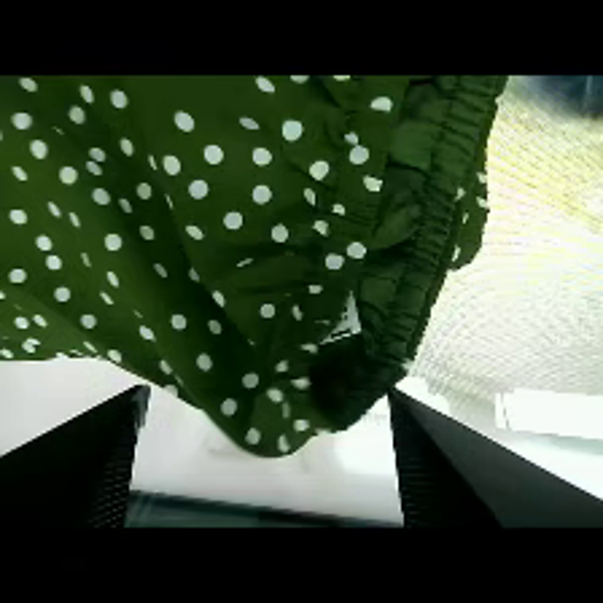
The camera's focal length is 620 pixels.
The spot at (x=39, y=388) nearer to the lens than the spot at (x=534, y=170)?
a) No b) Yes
a) No
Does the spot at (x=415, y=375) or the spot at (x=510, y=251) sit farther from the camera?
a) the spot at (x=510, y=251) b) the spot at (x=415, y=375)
b) the spot at (x=415, y=375)
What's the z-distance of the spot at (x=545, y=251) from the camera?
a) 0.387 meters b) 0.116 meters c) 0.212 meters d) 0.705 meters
c) 0.212 meters
